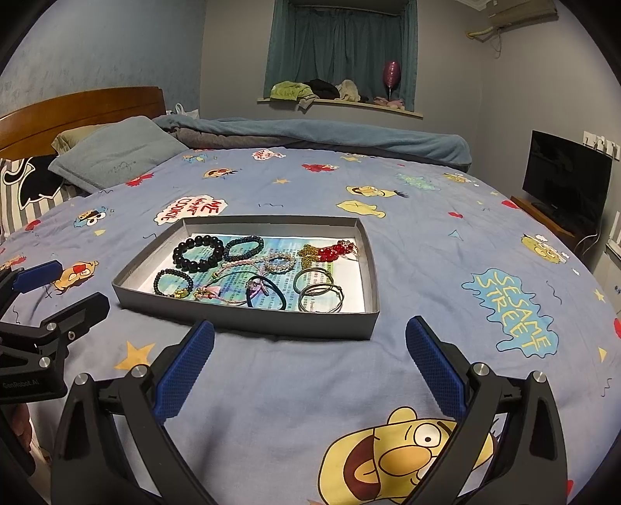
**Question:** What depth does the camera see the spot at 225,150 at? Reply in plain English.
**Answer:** Around 40.4 in.

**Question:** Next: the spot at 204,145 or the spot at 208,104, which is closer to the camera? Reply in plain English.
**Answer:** I'd say the spot at 204,145.

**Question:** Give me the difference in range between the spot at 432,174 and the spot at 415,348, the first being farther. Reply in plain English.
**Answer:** Approximately 28.6 in.

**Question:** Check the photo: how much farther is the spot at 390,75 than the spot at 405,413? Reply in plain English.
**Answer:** Roughly 73.8 in farther from the camera.

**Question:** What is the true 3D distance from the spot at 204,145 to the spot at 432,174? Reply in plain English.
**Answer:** Around 44.6 in, point to point.

